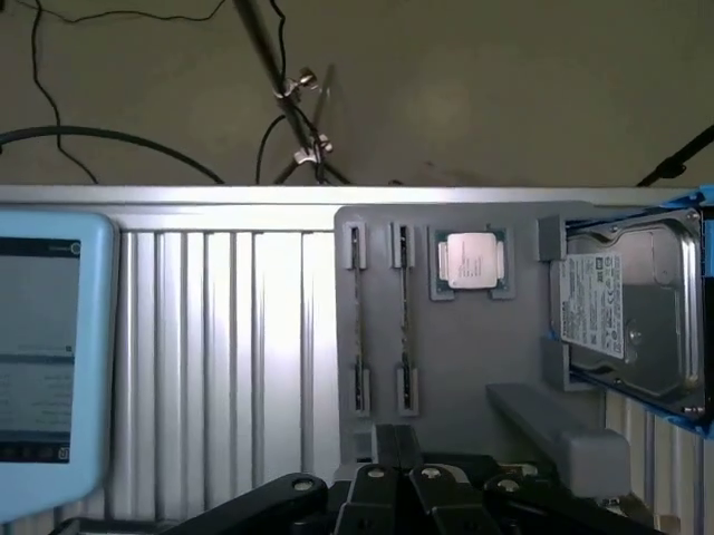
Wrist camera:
front-most of the spot at (212, 185), the spot at (566, 117): spot at (212, 185)
front-most of the spot at (264, 135), the spot at (125, 269): spot at (125, 269)
front-most of the spot at (306, 32), the spot at (127, 216): spot at (127, 216)
Distance (the spot at (199, 162), the spot at (125, 269)) (feet): 3.1
the spot at (199, 162) camera distance (feet): 4.0
estimated 3D distance, the spot at (212, 185) to the spot at (306, 32) (feet): 3.5
true distance the spot at (127, 216) to the spot at (264, 135) (feet): 3.0
